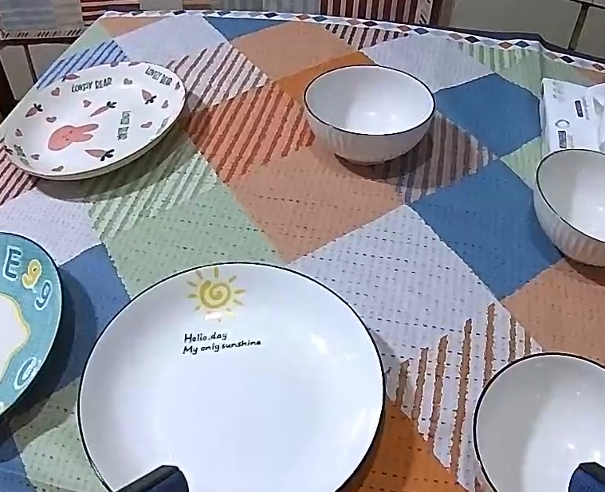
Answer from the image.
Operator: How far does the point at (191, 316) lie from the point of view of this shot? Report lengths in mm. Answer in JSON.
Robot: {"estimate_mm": 433}
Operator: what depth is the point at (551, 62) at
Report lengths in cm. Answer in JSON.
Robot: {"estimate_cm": 71.1}
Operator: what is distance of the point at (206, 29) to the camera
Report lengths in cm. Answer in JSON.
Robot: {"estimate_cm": 76.8}
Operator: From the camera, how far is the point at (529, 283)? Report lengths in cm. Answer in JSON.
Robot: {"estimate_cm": 46.3}
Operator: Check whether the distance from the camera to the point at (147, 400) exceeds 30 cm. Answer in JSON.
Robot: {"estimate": true}
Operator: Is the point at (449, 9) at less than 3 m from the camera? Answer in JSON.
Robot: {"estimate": true}
